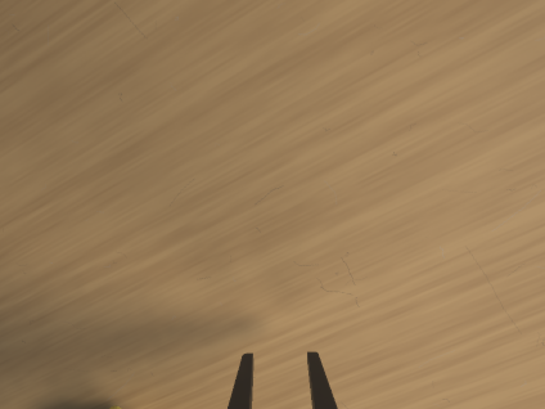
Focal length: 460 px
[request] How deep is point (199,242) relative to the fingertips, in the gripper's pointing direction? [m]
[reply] About 0.034m
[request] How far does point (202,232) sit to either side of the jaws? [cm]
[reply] Left by 3.2cm
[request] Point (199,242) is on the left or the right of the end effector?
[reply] Left
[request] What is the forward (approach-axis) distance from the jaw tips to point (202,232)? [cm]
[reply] About 3.4cm
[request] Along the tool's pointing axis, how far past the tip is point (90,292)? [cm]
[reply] About 3.7cm
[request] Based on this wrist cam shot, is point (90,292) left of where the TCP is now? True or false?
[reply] True
